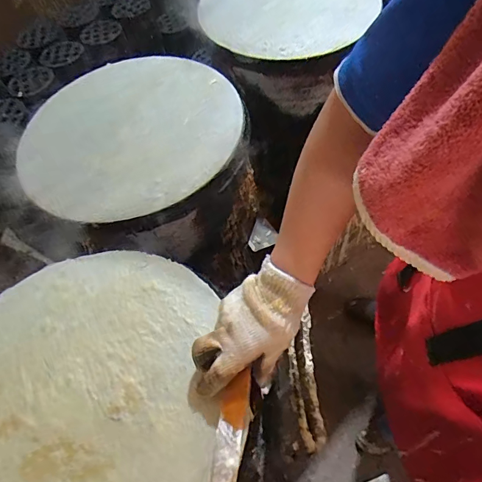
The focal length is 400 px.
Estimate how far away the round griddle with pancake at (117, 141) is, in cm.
66.9
